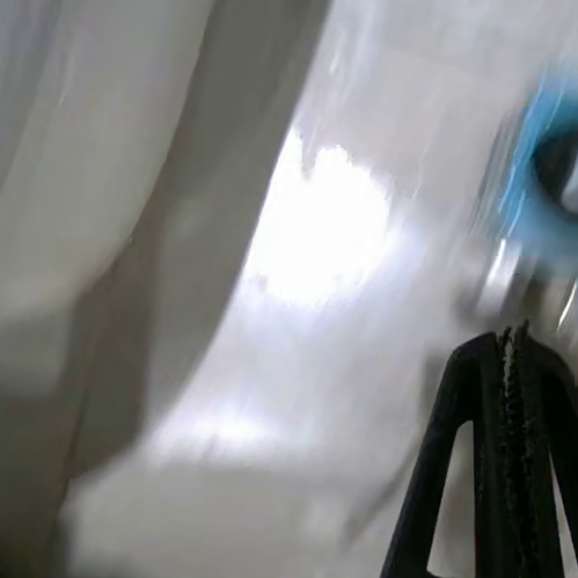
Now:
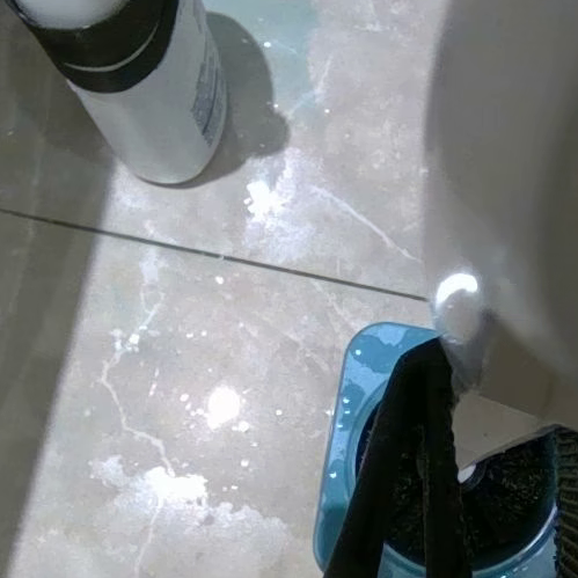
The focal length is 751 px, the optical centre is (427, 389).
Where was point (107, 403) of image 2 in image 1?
[328, 80]
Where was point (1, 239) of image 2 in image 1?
out of view
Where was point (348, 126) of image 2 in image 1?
out of view
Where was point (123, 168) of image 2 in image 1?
out of view
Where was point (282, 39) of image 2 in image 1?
out of view
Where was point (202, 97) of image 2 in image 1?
out of view
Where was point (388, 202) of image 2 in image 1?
out of view
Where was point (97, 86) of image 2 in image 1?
out of view
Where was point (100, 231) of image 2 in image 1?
out of view
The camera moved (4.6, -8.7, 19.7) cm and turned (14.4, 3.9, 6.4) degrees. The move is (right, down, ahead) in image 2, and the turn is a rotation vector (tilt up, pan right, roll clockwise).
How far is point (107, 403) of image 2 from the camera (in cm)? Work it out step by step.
In image 1: (328, 80)
Lens distortion: small
Corrected for the turn = (328, 80) rotated by (-14.4, -3.9, -6.4) degrees = (261, 296)
Shift in x = 261 - 107 = 154 px
Pixels from centre = 261 - 427 = -166 px
Depth = (focal length × move right - pixels from centre × move ahead) / shift = (751 × 4.6 - (-166) × 19.7) / 154 = (3454.6 - (-3270.2)) / 154 = 6724.8 / 154 = 43.7 cm
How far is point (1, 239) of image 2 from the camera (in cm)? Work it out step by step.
In image 1: out of view, so can't triangulate
Estimated depth ≈ 43.4 cm
